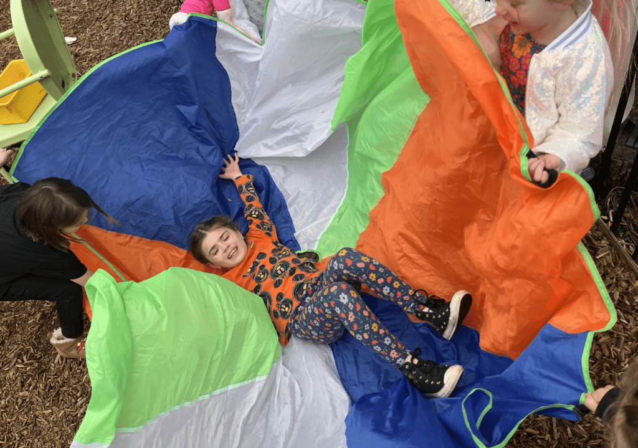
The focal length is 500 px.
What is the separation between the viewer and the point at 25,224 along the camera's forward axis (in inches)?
60.7

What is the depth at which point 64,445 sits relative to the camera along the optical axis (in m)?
1.83

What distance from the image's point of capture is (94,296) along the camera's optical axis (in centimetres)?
137

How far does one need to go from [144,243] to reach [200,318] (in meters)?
0.58

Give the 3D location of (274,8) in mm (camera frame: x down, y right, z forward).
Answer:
(-834, -172, 1935)

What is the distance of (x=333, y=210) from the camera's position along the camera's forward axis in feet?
6.73

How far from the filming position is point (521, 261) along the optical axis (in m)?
1.21

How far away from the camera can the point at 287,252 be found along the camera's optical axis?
1881 mm

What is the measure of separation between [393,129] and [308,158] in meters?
0.49

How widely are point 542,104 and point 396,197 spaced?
56 cm

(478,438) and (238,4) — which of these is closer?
(478,438)

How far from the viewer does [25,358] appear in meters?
2.02

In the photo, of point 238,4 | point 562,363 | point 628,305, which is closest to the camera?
point 562,363

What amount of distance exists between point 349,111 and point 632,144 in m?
1.10

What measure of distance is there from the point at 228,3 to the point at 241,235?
119 cm

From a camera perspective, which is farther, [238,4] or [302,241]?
[238,4]

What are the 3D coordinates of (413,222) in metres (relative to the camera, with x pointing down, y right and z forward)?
(-0.01, 0.31, 1.62)

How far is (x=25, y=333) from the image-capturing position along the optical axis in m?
2.07

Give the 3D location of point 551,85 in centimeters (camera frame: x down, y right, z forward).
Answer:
(-35, 59, 128)

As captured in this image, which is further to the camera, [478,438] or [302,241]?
[302,241]

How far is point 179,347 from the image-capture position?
4.66ft

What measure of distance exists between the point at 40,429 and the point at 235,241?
1015 mm

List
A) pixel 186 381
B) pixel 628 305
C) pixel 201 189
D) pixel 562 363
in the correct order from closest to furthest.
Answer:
1. pixel 562 363
2. pixel 186 381
3. pixel 628 305
4. pixel 201 189
